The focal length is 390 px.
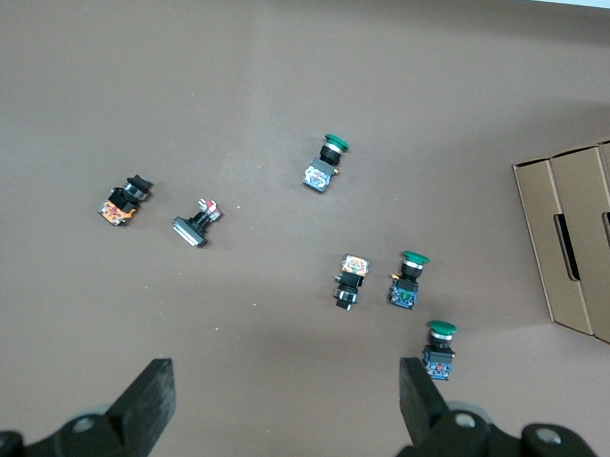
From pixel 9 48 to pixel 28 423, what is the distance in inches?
22.10

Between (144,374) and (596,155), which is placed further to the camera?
(596,155)

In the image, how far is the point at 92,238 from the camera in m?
0.58

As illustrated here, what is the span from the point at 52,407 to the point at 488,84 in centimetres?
81.2

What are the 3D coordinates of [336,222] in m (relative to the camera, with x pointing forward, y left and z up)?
(0.572, -0.046, 0.009)

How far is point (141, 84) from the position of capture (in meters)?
0.58

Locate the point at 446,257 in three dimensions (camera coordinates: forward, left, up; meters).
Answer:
(0.568, -0.210, -0.043)

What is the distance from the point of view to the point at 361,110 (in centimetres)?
57.0

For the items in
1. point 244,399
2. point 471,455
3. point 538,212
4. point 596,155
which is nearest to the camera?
point 471,455

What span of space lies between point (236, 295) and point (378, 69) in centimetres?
39.5

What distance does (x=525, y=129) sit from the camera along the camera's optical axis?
56.5 centimetres

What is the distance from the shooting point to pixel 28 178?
1.901ft

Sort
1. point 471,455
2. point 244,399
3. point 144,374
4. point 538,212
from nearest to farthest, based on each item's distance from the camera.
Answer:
point 471,455 → point 144,374 → point 538,212 → point 244,399

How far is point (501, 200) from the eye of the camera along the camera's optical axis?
22.30 inches

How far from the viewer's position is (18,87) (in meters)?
0.58

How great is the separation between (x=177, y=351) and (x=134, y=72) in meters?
0.42

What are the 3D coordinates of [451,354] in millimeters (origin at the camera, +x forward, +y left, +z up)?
(541, -208, -179)

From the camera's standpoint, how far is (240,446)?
1.894ft

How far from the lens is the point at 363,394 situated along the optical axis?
1.877ft

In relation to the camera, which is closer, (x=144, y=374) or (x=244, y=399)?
(x=144, y=374)

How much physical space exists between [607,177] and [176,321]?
1.883 feet

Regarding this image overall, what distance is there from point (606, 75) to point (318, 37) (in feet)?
1.41
